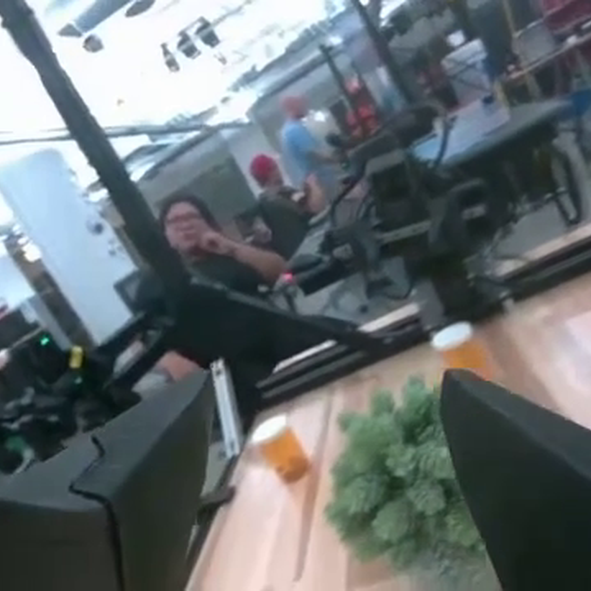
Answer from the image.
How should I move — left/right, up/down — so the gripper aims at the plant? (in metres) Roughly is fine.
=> 0.06 meters to the right, 0.18 meters down
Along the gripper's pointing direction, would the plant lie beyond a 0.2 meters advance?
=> no
